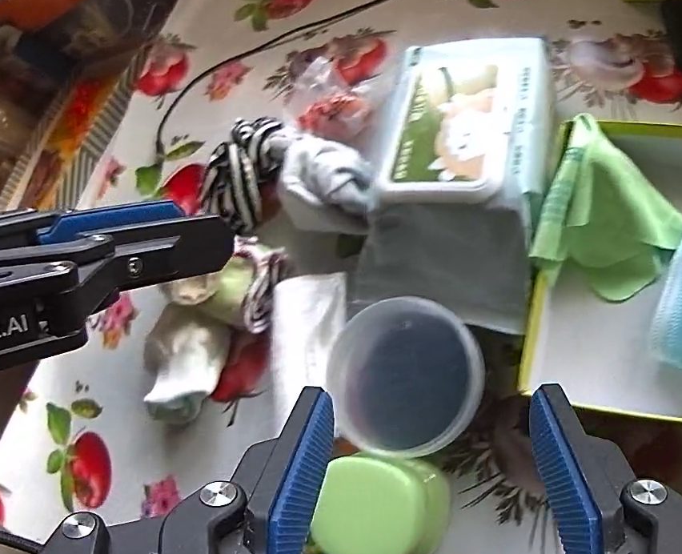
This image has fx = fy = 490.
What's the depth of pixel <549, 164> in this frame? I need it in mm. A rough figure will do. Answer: 230 mm
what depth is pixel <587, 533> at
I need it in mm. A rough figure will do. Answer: 67 mm
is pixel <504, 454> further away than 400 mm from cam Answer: nope
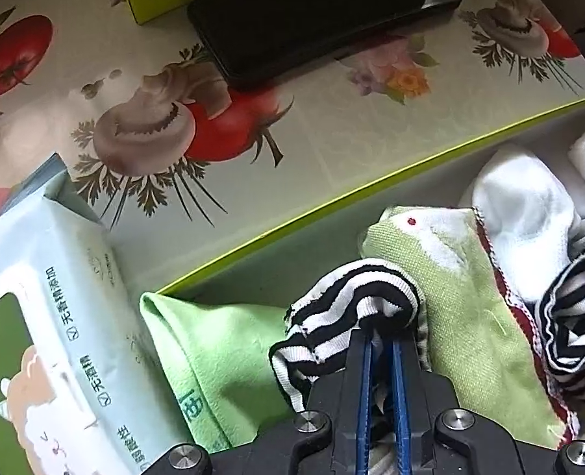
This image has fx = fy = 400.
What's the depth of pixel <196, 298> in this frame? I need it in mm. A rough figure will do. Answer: 155 mm
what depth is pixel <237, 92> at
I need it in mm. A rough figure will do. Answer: 200 mm
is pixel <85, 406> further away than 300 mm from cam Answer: nope
